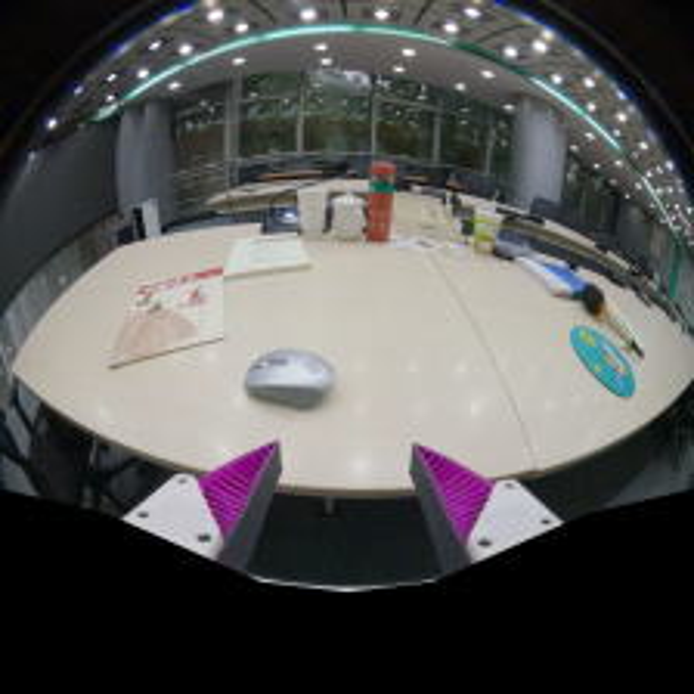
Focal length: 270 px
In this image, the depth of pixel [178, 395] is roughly 11in.
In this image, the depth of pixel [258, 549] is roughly 29in.
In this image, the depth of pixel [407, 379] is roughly 12in.
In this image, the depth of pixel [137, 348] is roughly 13in.
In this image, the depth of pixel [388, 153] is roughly 169in.
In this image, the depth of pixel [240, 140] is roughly 147in.
